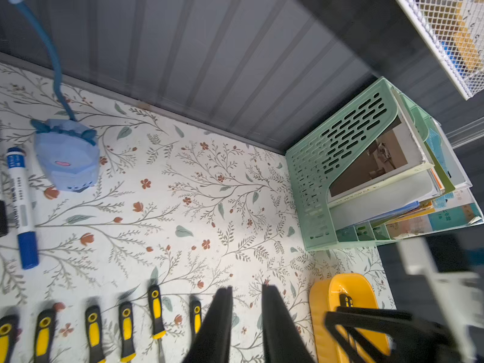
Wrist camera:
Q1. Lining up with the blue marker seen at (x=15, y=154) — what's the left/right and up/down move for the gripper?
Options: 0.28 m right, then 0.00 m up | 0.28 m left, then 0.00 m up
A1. 0.28 m left, then 0.00 m up

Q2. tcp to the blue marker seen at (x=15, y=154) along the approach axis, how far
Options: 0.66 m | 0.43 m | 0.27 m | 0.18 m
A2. 0.18 m

